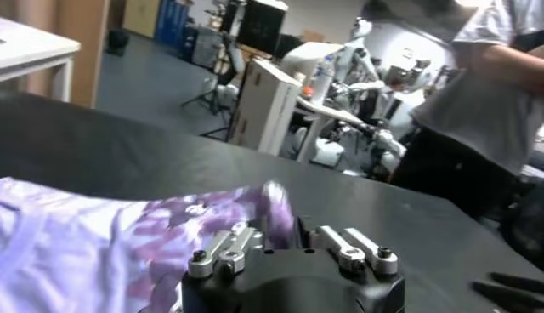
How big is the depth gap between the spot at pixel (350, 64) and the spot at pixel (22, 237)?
253.1 cm.

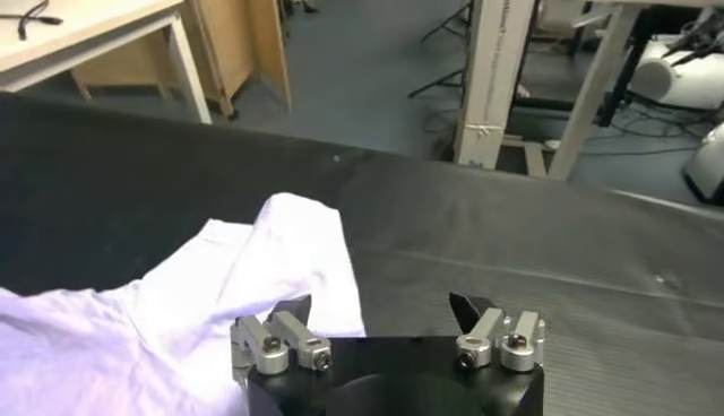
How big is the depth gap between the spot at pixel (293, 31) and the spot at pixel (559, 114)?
108.3 cm.

